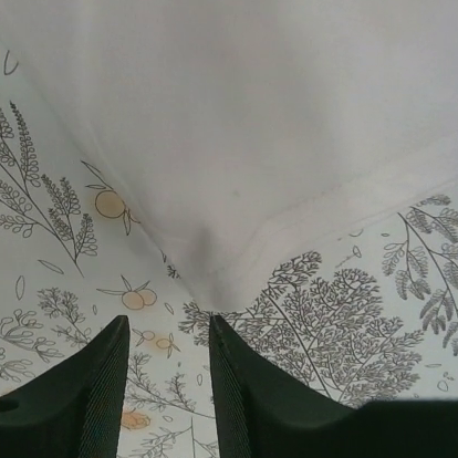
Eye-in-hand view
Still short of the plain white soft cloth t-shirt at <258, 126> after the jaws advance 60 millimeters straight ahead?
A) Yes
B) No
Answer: B
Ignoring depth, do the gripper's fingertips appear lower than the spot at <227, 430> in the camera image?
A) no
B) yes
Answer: A
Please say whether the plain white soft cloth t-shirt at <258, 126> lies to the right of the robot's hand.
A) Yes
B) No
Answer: A
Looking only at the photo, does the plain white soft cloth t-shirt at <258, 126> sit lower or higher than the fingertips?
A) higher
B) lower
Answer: A
